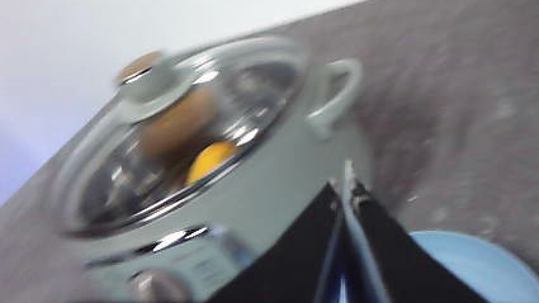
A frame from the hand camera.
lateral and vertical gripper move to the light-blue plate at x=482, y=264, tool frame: right: 8.9 cm; down: 16.9 cm
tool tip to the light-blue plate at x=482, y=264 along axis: 18.7 cm
